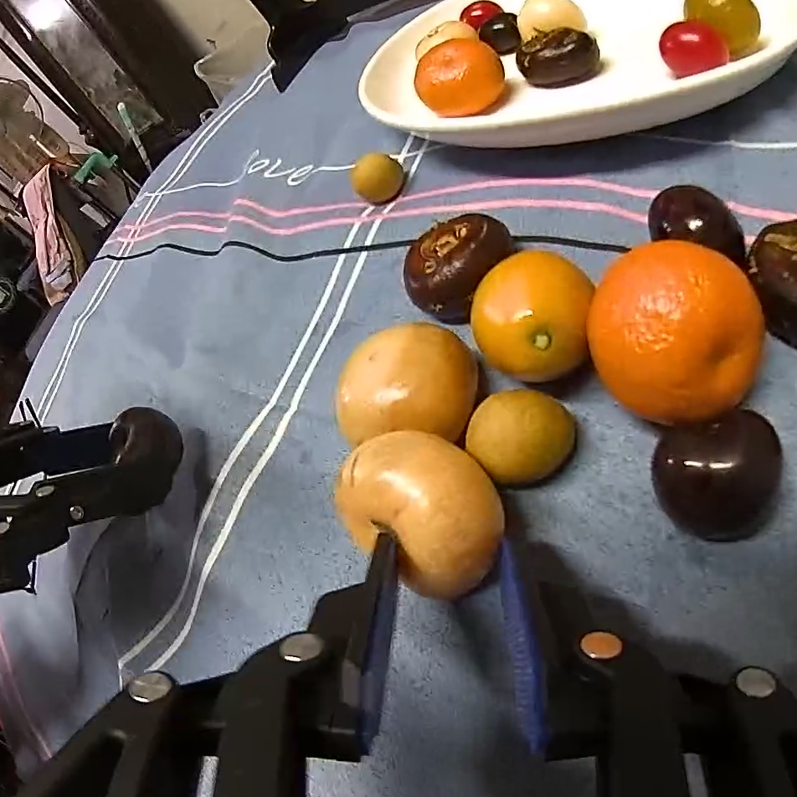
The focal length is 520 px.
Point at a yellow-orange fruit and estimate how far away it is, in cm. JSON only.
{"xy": [533, 315], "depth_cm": 12.7}
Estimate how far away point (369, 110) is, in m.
0.218
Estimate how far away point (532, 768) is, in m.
0.103
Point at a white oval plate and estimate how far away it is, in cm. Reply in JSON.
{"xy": [542, 123], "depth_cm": 16.4}
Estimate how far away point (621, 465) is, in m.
0.133
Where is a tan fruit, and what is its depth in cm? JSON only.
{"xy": [422, 509], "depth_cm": 11.7}
